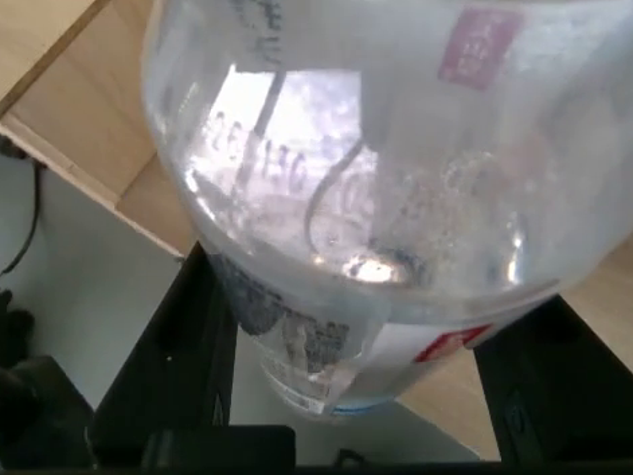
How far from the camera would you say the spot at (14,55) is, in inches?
27.2 inches

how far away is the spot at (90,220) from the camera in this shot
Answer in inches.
79.6 inches

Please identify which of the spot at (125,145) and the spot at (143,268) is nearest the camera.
the spot at (125,145)

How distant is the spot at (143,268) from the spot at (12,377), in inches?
48.1 inches

